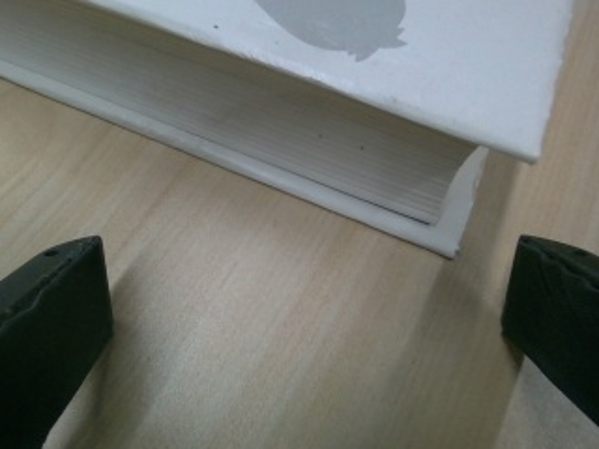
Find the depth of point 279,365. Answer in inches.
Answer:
About 3.7 inches
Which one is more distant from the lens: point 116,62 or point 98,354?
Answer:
Point 116,62
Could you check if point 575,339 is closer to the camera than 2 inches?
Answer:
No
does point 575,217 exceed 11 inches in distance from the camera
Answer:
No
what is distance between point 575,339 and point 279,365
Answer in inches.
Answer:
About 2.3 inches
